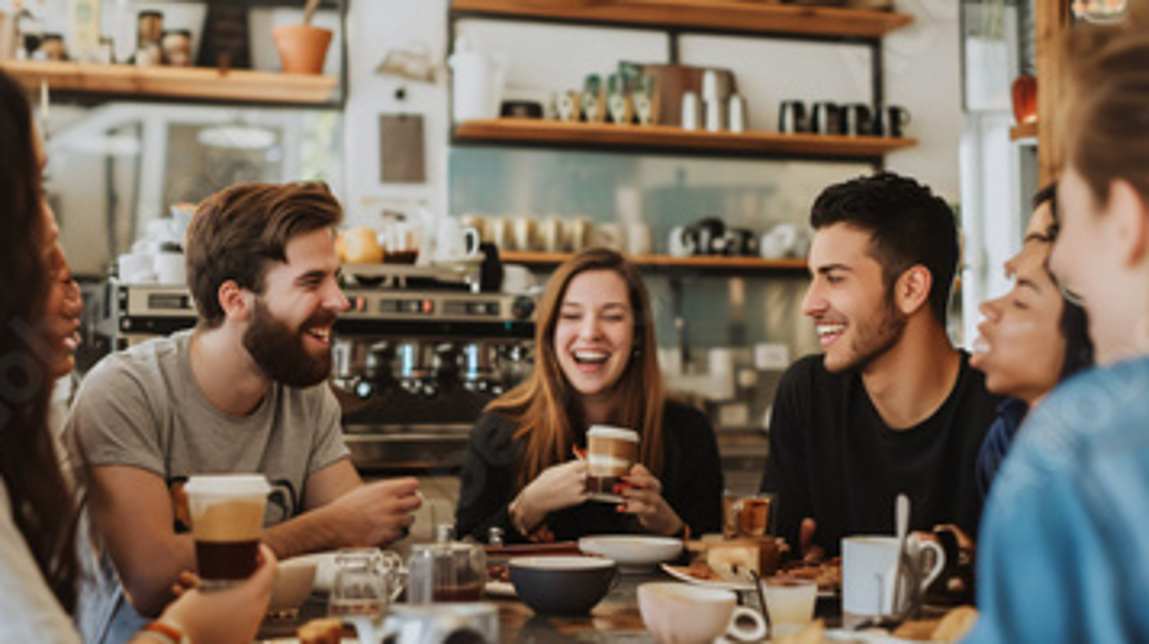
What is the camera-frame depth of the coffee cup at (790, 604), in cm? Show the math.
Edges: (779, 577), (779, 636)
Real span across the line of sight ≈ 7.7 cm
Span in the image = 636 - 577 = 59 px
Focal length ≈ 1290 px
Distance = focal length × real span / span in the image = 1290 × 7.7 / 59 = 168.4 cm
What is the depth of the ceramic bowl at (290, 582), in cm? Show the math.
Edges: (292, 559), (292, 610)
Real span across the line of sight ≈ 7.4 cm
Span in the image = 610 - 559 = 51 px
Distance = focal length × real span / span in the image = 1290 × 7.4 / 51 = 187.2 cm
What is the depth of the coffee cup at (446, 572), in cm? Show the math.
Edges: (406, 574), (487, 573)
Real span across the line of sight ≈ 11.4 cm
Span in the image = √((487 - 406)² + (574 - 573)²) = 81 px
Distance = focal length × real span / span in the image = 1290 × 11.4 / 81 = 181.6 cm
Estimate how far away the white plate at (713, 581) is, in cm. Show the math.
Edges: (659, 567), (755, 588)
Real span across the line of sight ≈ 15.2 cm
Span in the image = √((755 - 659)² + (588 - 567)²) = 98 px
Distance = focal length × real span / span in the image = 1290 × 15.2 / 98 = 200.1 cm
